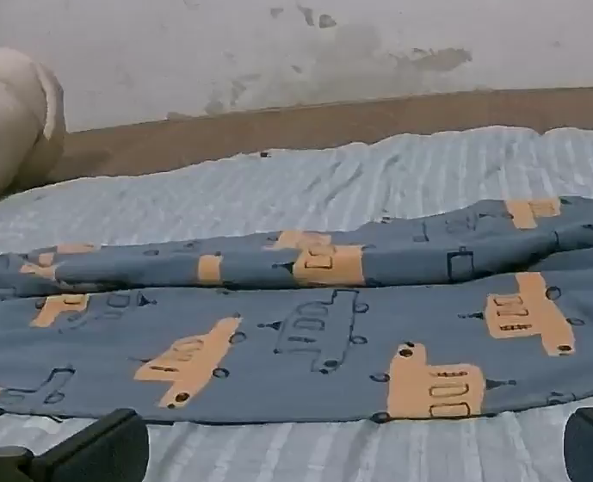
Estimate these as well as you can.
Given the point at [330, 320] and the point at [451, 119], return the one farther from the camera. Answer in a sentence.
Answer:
I think the point at [451, 119].
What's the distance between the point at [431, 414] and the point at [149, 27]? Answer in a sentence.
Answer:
I'd say 158 centimeters.
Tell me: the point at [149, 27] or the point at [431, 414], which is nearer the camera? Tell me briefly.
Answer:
The point at [431, 414], I think.
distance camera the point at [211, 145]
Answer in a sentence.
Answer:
It's roughly 122 centimeters from the lens.
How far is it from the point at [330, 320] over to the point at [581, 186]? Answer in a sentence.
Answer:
It comes to 27 centimeters.
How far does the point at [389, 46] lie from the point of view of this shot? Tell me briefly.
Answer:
Maybe 147 centimeters.
